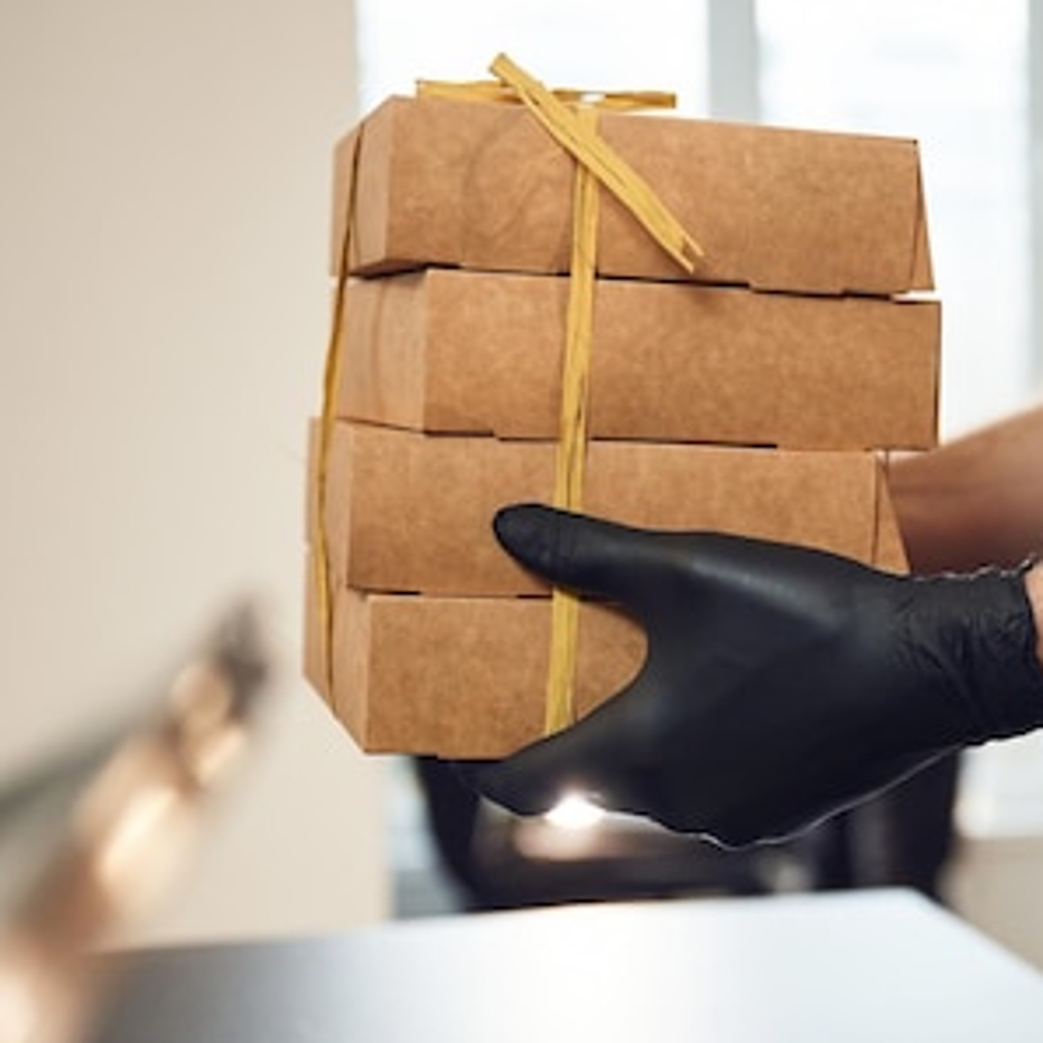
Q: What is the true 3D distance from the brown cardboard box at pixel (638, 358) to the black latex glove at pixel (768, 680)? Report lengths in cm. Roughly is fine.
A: It's about 11 centimeters.
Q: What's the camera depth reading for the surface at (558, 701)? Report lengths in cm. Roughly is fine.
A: About 112 centimeters.
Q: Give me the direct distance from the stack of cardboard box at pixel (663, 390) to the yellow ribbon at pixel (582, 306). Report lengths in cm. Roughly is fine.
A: I get 4 centimeters.
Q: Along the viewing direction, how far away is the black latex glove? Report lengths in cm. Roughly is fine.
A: 113 centimeters, roughly.
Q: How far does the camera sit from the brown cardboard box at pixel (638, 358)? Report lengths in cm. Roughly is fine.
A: About 111 centimeters.
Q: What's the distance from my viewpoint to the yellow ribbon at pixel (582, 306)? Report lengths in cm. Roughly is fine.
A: It's 110 centimeters away.
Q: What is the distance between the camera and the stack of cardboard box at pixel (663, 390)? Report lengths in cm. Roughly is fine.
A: It's about 111 centimeters away.
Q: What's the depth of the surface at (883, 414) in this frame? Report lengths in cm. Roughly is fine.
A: 113 centimeters, roughly.
